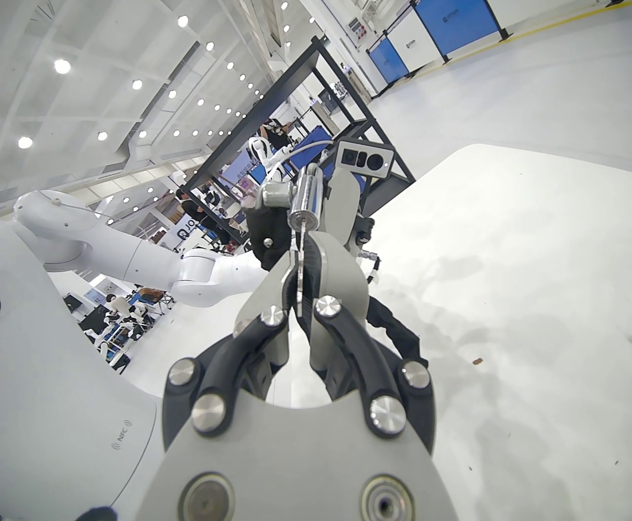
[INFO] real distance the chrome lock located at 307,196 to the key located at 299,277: 0.05 m
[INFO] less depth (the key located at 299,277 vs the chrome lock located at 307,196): The key
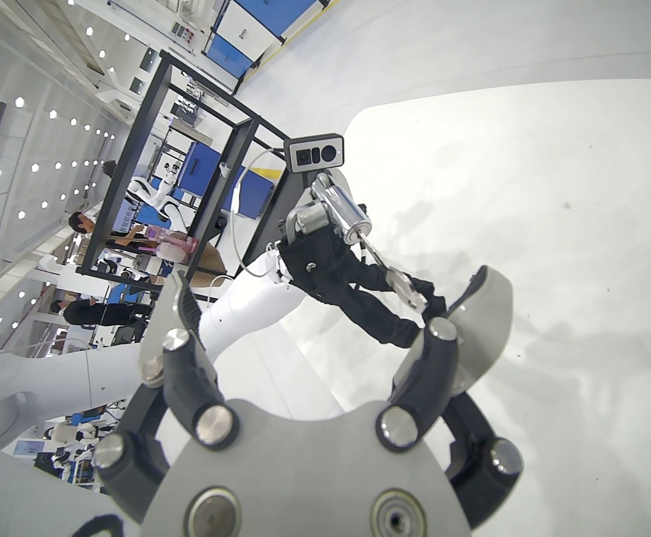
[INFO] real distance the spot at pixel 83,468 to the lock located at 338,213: 5.52 m
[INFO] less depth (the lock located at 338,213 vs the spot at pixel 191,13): The lock located at 338,213
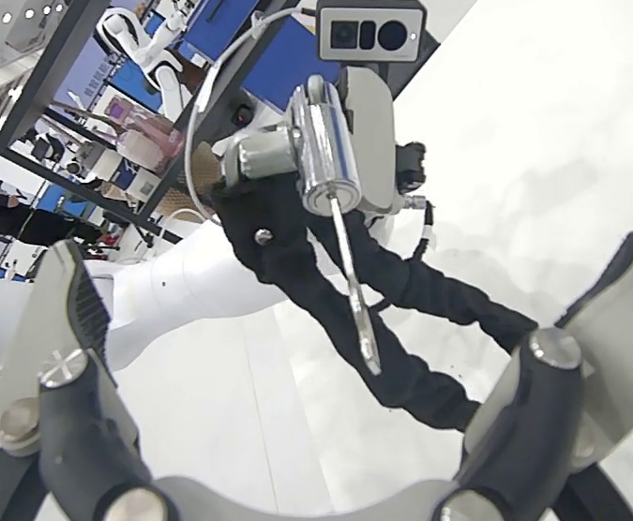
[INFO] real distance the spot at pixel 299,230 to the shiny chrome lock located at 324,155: 0.04 m
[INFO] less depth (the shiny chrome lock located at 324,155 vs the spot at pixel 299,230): The shiny chrome lock located at 324,155
